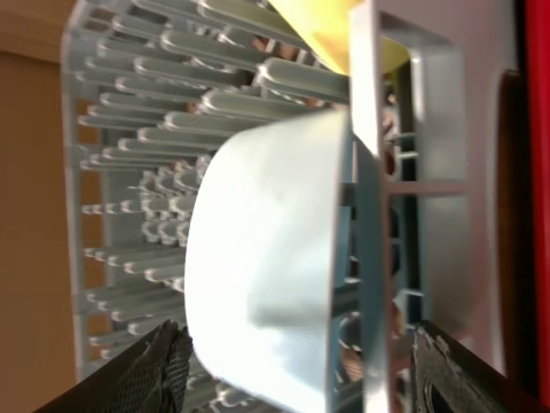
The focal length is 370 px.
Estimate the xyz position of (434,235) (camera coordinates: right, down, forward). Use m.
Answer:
(0.057, 0.010, 0.129)

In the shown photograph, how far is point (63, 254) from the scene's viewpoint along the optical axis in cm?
62.9

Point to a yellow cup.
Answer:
[328, 28]

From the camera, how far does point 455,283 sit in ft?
0.423

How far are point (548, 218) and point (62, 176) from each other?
0.679m

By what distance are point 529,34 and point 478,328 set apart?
118 millimetres

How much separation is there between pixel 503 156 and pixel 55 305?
675mm

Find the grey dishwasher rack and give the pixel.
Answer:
[140, 172]

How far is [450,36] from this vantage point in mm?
125

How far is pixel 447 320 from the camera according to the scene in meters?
0.129

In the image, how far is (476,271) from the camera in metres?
0.131

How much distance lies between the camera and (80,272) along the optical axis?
1.627 ft

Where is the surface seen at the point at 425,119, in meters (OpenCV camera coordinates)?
(0.054, -0.031, 0.129)

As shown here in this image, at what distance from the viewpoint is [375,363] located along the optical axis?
0.106 meters

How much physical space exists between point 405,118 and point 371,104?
0.112 feet

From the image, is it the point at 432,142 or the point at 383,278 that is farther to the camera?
the point at 432,142

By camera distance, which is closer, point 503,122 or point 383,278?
point 383,278

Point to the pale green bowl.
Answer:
[266,252]

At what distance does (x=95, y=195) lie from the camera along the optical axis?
506mm

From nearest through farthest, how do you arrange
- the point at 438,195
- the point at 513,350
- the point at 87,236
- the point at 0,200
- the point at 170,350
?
the point at 170,350, the point at 438,195, the point at 513,350, the point at 87,236, the point at 0,200
